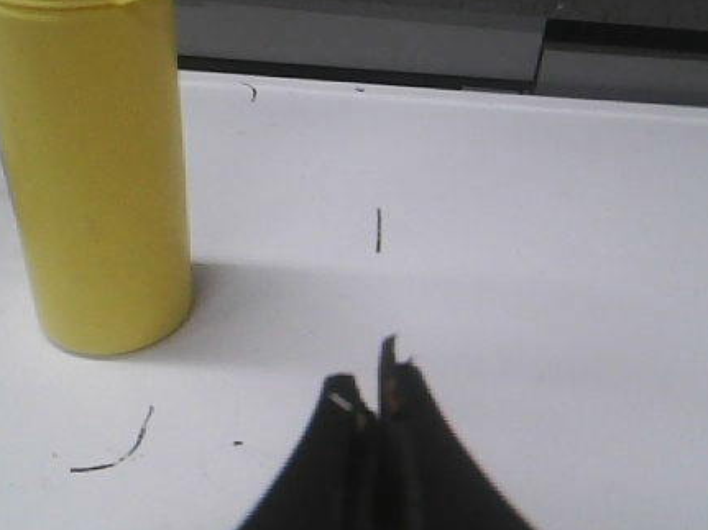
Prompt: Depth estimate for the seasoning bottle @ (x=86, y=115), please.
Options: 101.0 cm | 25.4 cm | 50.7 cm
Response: 25.4 cm

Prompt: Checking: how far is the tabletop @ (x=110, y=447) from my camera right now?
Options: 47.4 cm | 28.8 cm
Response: 28.8 cm

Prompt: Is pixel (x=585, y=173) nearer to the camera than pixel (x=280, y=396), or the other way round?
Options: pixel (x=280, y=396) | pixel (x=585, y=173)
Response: pixel (x=280, y=396)

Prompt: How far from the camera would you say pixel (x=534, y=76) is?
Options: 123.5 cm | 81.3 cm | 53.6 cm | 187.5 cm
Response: 53.6 cm

